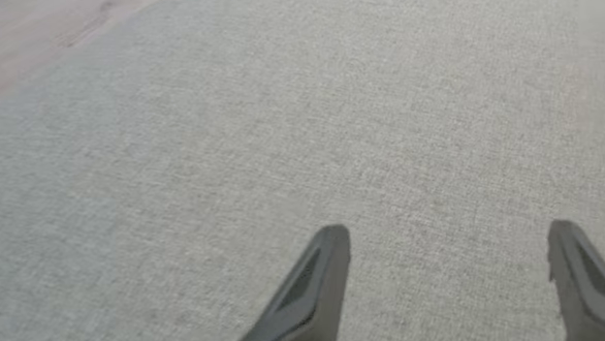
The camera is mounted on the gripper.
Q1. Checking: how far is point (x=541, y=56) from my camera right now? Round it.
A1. 29 centimeters

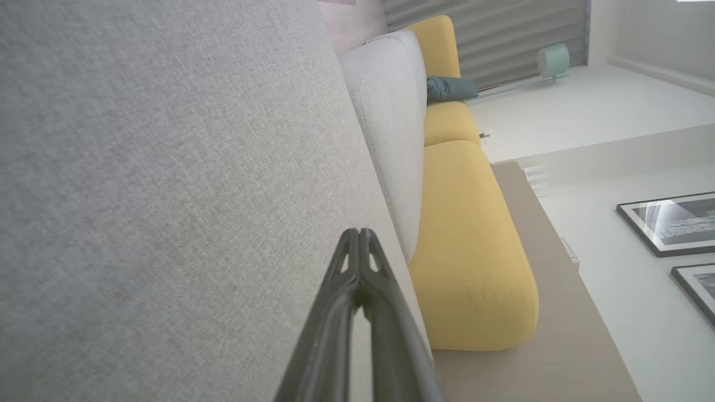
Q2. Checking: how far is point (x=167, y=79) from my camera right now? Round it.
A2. 13 centimeters

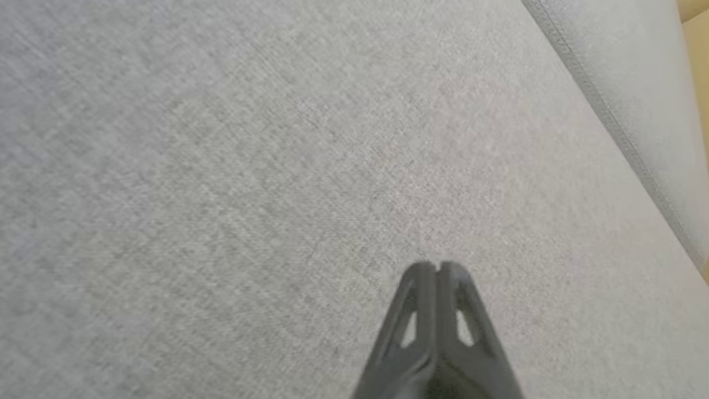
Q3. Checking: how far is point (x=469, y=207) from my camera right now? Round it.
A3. 21 centimeters

